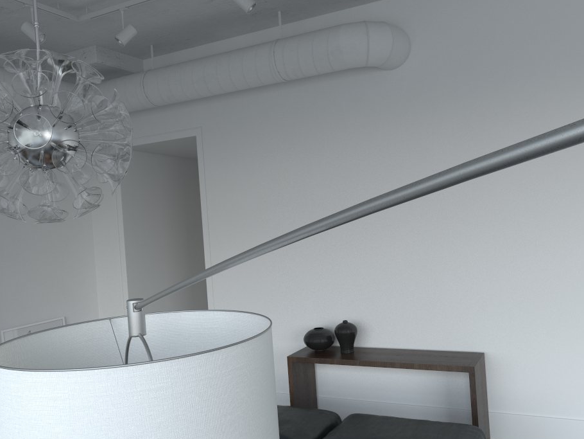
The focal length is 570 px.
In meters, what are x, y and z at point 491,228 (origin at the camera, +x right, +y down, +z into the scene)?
(1.39, 0.06, 3.94)

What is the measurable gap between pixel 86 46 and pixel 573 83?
3818 millimetres

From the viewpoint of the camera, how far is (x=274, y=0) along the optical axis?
13.6 feet

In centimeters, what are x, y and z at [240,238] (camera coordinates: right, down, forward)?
(-44, 16, 491)

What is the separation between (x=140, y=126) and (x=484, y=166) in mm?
5411

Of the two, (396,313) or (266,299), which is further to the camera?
(266,299)

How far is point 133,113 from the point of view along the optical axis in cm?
543

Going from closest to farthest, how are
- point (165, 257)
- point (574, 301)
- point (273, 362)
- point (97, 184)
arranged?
1. point (273, 362)
2. point (574, 301)
3. point (97, 184)
4. point (165, 257)

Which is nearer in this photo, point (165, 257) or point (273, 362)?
point (273, 362)

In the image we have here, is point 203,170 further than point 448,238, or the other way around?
point 203,170

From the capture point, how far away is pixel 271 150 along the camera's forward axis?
187 inches

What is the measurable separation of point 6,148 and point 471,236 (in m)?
3.18

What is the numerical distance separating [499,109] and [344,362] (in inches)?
81.2

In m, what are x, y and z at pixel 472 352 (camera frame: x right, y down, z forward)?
(1.26, 0.93, 3.97)

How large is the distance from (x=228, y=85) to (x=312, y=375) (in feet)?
7.80

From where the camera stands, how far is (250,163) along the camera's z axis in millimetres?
4839

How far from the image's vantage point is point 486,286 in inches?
156

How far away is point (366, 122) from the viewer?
4.34 m

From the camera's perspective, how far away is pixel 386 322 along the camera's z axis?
170 inches

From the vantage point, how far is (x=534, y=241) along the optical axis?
12.5 feet

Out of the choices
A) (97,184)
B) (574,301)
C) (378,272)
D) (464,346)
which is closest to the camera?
(574,301)

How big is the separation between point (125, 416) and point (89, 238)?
17.4 ft

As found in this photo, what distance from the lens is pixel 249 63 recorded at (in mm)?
4300
